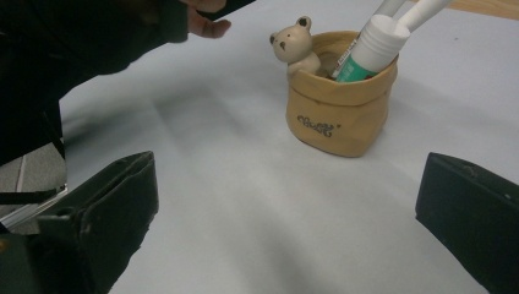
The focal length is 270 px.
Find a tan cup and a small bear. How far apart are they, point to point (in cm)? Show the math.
Tan cup: pixel (336, 110), depth ≈ 18.7 cm
Small bear: pixel (290, 41), depth ≈ 17.6 cm
Gap in the image plane ≈ 5.6 cm
Depth gap = 18.7 - 17.6 = 1.1 cm
Total distance = √(gap in the image plane² + depth gap²) = √(5.6² + 1.1²) = 5.7 cm
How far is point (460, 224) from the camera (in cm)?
6.8
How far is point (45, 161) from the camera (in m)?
1.342
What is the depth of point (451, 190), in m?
0.070
